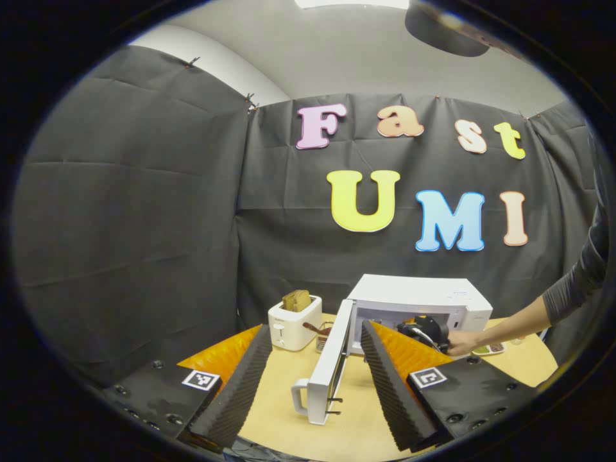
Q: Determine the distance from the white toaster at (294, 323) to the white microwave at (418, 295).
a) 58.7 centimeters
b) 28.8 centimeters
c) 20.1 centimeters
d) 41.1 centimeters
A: d)
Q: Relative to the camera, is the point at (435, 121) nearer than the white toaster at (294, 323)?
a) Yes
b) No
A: b)
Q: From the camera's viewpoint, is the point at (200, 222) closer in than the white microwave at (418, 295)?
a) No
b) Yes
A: a)
